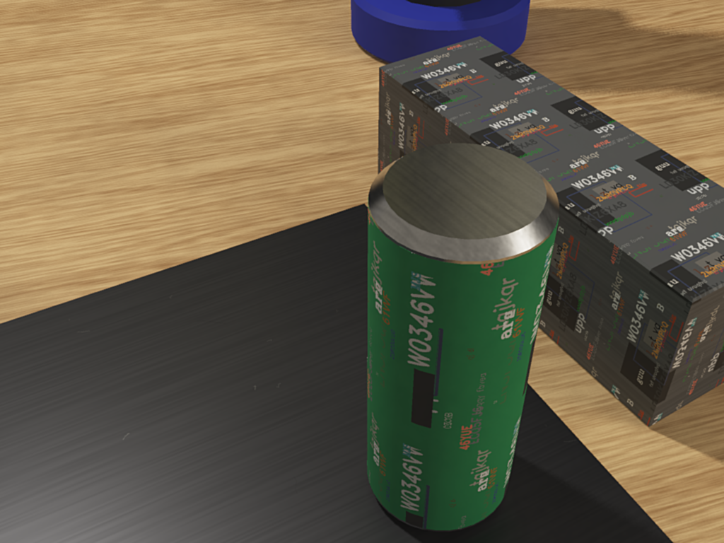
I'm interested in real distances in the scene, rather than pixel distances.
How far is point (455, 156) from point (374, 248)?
0.04 metres

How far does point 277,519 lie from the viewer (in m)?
0.31

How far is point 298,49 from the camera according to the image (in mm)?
586

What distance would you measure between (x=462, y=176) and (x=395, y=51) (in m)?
0.34

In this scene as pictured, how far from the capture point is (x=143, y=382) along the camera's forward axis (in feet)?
1.18

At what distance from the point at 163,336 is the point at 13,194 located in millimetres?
147

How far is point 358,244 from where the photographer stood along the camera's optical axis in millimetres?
427

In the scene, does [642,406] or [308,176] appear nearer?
[642,406]

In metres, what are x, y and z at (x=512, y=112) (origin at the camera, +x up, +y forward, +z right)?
(0.072, 0.389, 0.069)

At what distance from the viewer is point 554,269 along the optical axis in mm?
357

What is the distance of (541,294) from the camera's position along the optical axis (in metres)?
0.24

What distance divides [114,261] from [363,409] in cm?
15.3

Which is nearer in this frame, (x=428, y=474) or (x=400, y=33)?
(x=428, y=474)

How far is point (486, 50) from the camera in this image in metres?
0.43

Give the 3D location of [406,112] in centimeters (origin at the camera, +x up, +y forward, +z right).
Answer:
(7.8, 41.5, 2.1)

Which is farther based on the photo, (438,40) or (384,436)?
(438,40)

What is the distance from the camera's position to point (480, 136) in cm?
37.4

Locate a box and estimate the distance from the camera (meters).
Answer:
[612,223], 0.328 meters
